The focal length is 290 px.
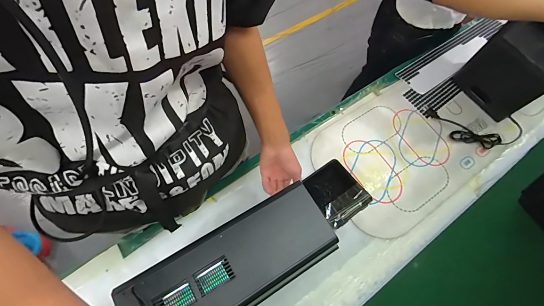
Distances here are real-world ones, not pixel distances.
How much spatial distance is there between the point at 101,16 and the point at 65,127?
5.20 inches

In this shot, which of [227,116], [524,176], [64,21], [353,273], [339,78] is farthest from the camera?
[339,78]

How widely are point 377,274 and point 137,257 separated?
21.55 inches

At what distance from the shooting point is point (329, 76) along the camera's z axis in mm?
1999

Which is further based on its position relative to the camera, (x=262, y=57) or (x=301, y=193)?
(x=301, y=193)

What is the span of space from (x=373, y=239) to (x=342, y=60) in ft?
4.936

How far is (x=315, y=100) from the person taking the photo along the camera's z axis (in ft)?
6.891

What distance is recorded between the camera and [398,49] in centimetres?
84.4

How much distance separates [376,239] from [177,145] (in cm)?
52.2

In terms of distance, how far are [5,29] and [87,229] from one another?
0.369 m

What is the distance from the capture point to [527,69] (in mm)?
682

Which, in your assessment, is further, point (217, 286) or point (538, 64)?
point (538, 64)

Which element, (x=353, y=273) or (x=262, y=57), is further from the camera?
(x=353, y=273)

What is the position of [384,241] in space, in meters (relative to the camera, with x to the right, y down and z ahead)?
(0.272, 0.214, 0.676)

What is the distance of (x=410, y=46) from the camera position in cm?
83.5

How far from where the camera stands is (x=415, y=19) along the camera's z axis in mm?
778

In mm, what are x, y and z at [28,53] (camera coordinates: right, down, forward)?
(-157, -64, 195)

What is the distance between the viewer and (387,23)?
849 millimetres

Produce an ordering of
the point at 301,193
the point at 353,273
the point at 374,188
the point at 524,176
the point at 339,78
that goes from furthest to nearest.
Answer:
the point at 339,78
the point at 524,176
the point at 374,188
the point at 353,273
the point at 301,193

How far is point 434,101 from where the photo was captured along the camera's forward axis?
2.771 ft

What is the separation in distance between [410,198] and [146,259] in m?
0.649

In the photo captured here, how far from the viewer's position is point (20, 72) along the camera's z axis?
205mm

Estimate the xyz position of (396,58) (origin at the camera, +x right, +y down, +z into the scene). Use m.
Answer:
(0.388, -0.292, 0.863)
